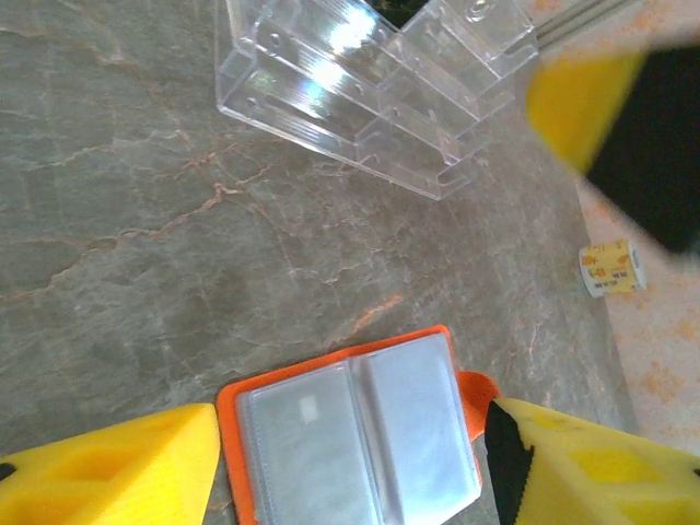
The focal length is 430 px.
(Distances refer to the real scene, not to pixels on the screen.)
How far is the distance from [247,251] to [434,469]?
0.502 feet

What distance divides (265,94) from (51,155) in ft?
0.37

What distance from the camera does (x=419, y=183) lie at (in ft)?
1.07

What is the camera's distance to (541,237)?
509mm

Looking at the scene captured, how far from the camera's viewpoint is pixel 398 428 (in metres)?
0.22

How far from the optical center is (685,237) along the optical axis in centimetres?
10.7

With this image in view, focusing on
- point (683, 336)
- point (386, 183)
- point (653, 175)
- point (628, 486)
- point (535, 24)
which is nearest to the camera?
point (628, 486)

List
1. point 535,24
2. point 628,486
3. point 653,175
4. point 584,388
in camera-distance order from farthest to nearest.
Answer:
point 535,24
point 584,388
point 653,175
point 628,486

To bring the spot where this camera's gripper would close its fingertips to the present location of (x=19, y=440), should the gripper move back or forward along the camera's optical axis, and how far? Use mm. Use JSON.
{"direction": "forward", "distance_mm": 32}

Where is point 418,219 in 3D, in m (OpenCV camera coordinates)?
(0.054, -0.033, 0.317)

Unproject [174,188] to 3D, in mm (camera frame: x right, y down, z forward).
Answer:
(-72, -32, 182)

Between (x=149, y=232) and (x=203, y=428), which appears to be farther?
(x=149, y=232)

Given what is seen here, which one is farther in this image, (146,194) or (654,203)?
(146,194)

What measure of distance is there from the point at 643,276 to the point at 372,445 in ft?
1.80

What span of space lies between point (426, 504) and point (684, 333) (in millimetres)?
588

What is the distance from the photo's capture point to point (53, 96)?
6.11 inches

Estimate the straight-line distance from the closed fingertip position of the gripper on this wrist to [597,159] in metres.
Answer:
0.09

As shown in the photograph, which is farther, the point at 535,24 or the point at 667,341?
the point at 535,24

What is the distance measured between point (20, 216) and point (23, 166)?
0.02 m

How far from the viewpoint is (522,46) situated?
0.30 m

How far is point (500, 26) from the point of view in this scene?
294 millimetres

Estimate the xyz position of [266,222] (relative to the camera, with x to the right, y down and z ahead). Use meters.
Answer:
(-0.039, -0.020, 0.213)

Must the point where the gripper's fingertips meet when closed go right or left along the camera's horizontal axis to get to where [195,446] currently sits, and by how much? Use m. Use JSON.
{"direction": "left", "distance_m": 0.030}

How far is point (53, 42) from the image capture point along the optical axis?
16.0 cm

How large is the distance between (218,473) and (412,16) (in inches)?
10.14

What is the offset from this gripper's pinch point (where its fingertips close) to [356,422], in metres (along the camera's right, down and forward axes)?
(0.004, 0.042, 0.113)

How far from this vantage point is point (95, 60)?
0.17 meters
